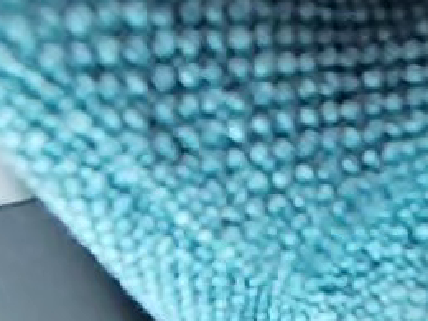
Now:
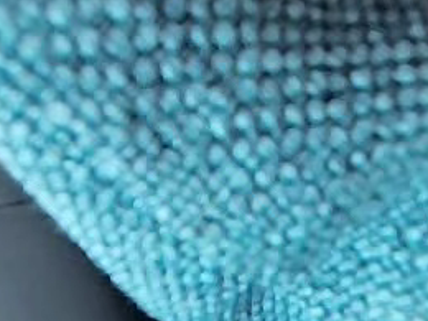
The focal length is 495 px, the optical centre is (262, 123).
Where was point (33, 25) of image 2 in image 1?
moved
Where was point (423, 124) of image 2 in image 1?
moved
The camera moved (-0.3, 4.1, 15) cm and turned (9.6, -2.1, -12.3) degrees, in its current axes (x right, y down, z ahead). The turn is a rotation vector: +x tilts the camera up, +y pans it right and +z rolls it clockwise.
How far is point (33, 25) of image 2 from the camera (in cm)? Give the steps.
In image 1: it moved, so can't triangulate
Depth ≈ 4.7 cm
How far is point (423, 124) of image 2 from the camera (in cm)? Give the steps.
In image 1: it moved, so can't triangulate
Depth ≈ 5.3 cm
